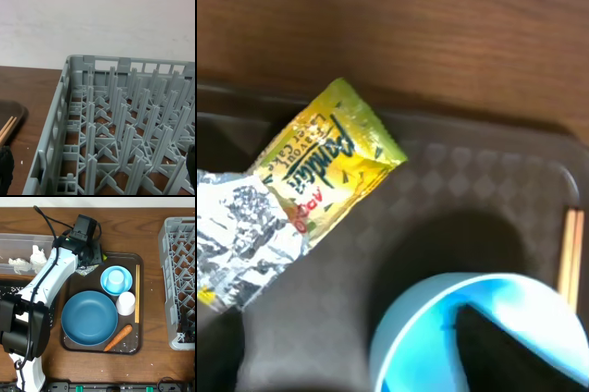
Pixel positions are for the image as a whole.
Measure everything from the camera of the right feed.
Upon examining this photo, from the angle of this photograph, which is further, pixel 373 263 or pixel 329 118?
pixel 373 263

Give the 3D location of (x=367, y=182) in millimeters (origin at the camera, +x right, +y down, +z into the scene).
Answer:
(-14, -7, 182)

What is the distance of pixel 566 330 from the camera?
0.658ft

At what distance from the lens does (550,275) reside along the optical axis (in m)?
0.25

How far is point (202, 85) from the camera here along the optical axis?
16.1 centimetres

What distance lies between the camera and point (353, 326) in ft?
0.67

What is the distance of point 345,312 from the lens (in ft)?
0.66

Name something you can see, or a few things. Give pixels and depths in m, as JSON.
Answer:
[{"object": "tray", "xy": [491, 201], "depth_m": 0.233}]

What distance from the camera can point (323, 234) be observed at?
180 mm

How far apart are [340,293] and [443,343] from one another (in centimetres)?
7.5

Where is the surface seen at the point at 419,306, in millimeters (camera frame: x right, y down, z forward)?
(12, 53, 173)

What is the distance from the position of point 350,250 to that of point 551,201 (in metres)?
0.14

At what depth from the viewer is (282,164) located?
0.17 meters

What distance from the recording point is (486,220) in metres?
0.23

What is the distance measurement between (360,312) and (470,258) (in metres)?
0.08

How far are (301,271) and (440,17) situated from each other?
0.17 metres

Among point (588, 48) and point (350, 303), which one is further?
point (588, 48)

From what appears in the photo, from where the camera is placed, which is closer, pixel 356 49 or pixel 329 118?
pixel 329 118
